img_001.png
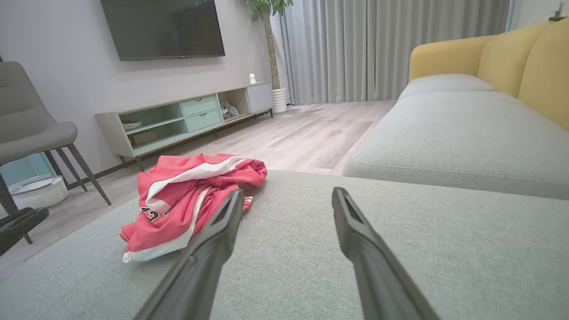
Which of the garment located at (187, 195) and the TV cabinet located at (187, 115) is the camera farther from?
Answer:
The TV cabinet.
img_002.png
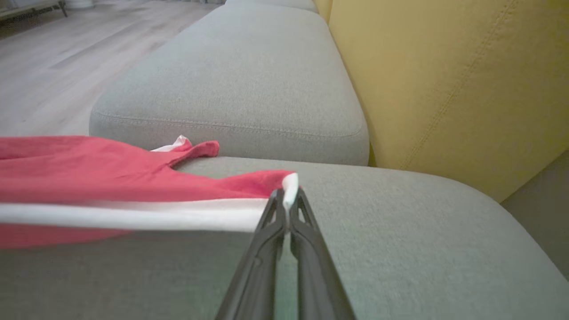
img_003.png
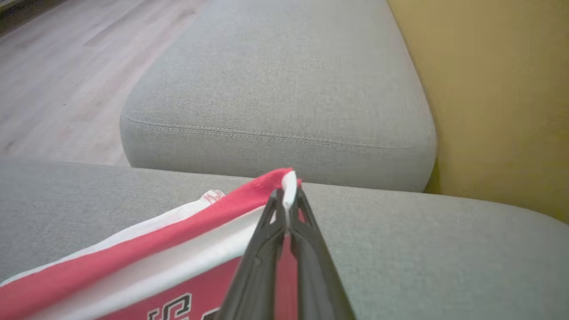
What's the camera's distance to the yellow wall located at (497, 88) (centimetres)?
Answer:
Roughly 29 cm.
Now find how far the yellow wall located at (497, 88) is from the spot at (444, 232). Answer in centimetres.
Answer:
Roughly 24 cm.
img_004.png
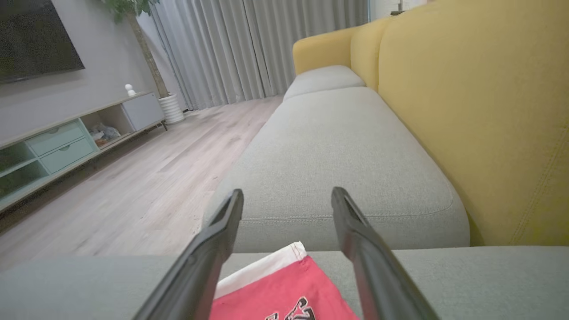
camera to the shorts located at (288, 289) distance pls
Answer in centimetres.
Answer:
Roughly 26 cm.
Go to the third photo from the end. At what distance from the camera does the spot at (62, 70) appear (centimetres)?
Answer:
Roughly 119 cm.
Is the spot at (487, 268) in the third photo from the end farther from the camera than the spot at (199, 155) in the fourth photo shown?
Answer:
No.
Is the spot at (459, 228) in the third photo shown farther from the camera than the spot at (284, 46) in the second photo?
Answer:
No.
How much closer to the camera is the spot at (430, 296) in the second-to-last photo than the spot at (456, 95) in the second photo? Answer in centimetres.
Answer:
15 cm.
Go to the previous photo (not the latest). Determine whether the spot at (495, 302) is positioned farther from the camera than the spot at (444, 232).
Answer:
No.
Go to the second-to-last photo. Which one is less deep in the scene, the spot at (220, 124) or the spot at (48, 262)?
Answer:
The spot at (48, 262).
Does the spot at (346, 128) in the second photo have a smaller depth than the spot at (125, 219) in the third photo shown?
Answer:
No.
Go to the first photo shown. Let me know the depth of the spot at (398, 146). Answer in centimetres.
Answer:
Roughly 58 cm.
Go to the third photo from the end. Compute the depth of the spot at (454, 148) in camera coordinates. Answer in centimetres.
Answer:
Roughly 36 cm.
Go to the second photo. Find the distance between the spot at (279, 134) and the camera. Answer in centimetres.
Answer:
Roughly 39 cm.
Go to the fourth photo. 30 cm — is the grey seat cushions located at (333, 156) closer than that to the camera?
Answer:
No.
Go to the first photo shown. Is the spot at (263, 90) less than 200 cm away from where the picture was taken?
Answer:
No.
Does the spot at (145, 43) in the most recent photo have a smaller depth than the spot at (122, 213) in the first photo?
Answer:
No.
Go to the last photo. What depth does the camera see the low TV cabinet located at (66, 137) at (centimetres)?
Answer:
Roughly 169 cm.
